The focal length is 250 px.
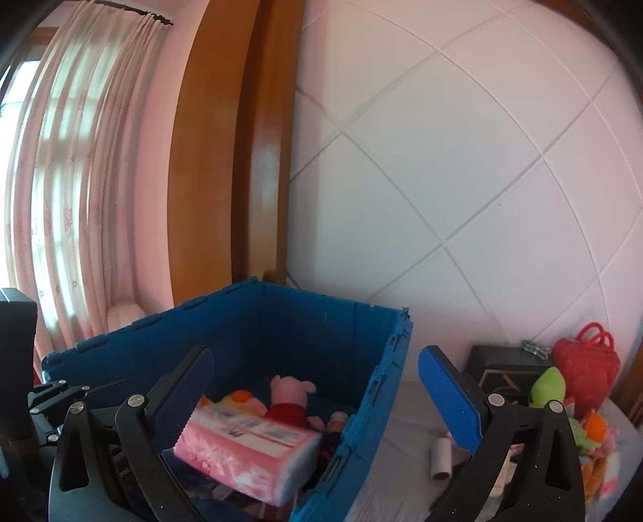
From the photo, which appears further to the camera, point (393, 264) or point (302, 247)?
point (302, 247)

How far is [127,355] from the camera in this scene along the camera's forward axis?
1.007 ft

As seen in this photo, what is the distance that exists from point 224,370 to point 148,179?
1.030 metres

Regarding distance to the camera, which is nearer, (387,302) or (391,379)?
(391,379)

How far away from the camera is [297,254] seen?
0.724 metres

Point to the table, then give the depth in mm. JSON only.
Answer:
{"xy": [401, 454], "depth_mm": 417}

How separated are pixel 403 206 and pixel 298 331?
1.355ft

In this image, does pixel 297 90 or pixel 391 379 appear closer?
pixel 391 379

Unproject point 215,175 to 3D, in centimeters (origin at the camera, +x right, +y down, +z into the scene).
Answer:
(-27.6, -26.7, 59.5)

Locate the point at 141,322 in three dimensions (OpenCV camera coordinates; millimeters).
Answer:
(-302, 84, 340)

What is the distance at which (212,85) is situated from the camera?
0.538 meters

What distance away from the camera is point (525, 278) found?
1.628 ft

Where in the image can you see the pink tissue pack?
[249,454]

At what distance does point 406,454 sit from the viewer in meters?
0.413

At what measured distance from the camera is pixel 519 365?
437 millimetres

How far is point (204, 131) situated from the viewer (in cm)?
57.9

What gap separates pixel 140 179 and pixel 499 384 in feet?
5.449

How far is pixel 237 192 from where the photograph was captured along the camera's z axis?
0.609m

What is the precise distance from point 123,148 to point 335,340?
1.336 m
